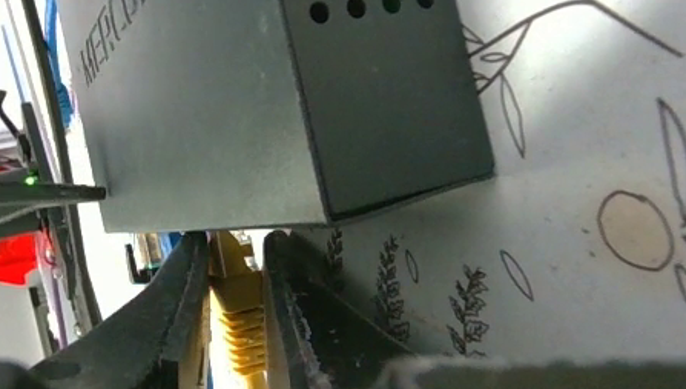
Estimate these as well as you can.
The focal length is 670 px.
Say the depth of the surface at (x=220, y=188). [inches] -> 4.1 inches
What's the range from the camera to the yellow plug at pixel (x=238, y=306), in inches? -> 5.6 inches
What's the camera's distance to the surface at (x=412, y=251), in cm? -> 10.9 centimeters
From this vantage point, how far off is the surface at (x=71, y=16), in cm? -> 18.5 centimeters
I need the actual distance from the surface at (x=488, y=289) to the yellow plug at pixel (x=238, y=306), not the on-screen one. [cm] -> 6.4 centimeters
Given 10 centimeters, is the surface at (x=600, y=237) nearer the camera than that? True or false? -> true
